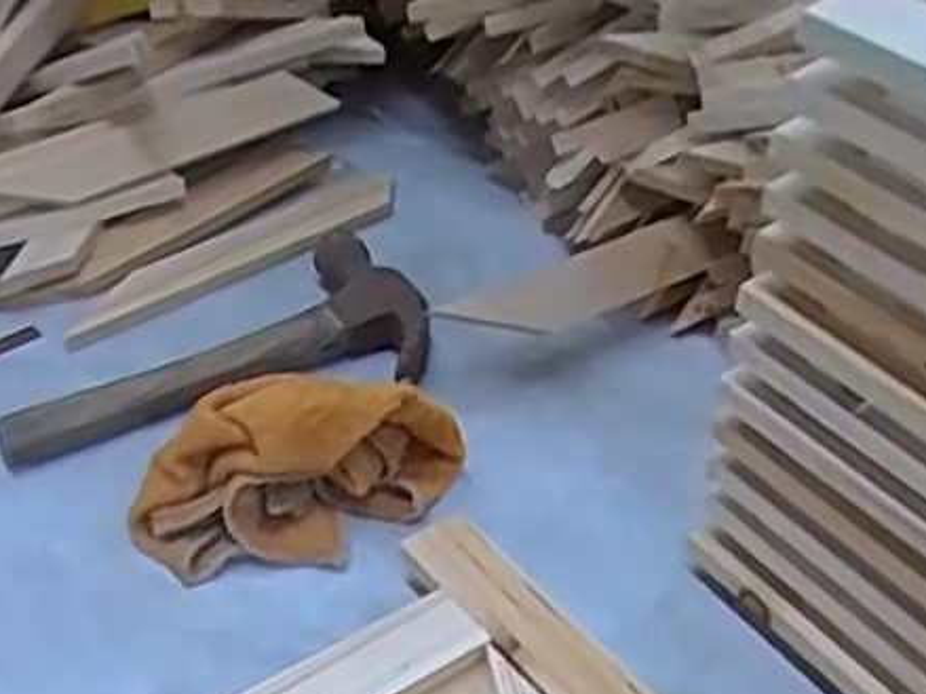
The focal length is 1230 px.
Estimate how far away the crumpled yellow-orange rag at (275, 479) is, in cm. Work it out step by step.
Edge pixels: (132, 501), (465, 462)
Real span ≈ 12.6 cm
Span in pixels = √((465 - 132)² + (501 - 462)²) = 335 px
Distance from the camera = focal length · real span / span in pixels = 1230 · 12.6 / 335 = 46.3 cm
